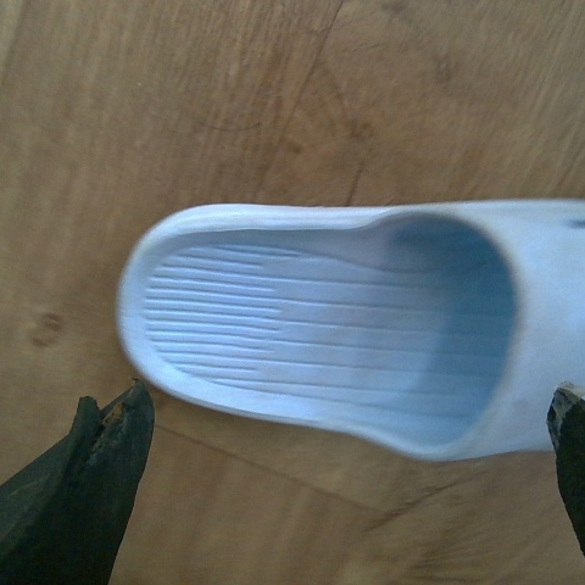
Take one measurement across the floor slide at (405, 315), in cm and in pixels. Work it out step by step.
Actual span ≈ 9.5 cm
Opposite edges: (405, 206), (405, 453)
Span in the image = 453 - 206 = 247 px
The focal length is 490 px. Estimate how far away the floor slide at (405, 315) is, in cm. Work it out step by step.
Distance from the camera = focal length · actual span / span in the image = 490 · 9.5 / 247 = 18.8 cm
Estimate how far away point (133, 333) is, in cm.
19.1
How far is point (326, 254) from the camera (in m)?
0.184
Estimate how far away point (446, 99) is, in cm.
18.2
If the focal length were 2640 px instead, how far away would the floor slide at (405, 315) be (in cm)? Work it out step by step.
Distance from the camera = focal length · actual span / span in the image = 2640 · 9.5 / 247 = 101.5 cm
